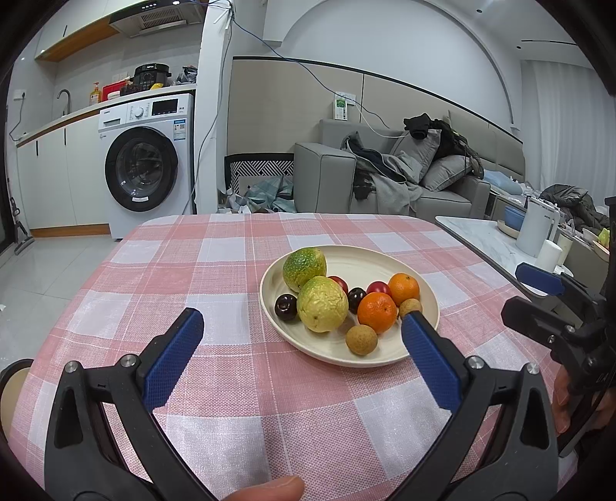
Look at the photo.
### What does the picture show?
A shallow cream bowl of assorted fruit sits on a checked tablecloth in front of a black gripper with blue pads, with a sofa and a washing machine in the background.

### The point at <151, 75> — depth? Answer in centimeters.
102.7 centimeters or so.

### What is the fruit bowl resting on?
It is on a table covered with a pink and white checked cloth.

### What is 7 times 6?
42

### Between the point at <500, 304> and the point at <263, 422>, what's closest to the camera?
The point at <263, 422> is in front.

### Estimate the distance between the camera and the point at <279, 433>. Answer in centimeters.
About 12.5 centimeters.

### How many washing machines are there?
Just one

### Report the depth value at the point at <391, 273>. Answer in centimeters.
Approximately 30.2 centimeters.

